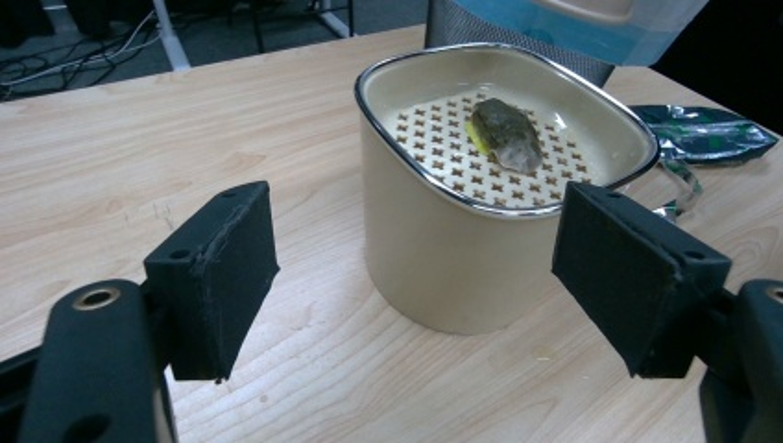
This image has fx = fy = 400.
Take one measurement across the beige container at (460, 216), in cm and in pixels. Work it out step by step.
Real size ≈ 18.6 cm
Edge pixels: (373, 282), (553, 64)
Apparent size = sqrt((553 - 373)^2 + (282 - 64)^2) = 283 px
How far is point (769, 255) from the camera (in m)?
0.344
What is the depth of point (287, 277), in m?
0.283
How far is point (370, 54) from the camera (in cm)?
51.7
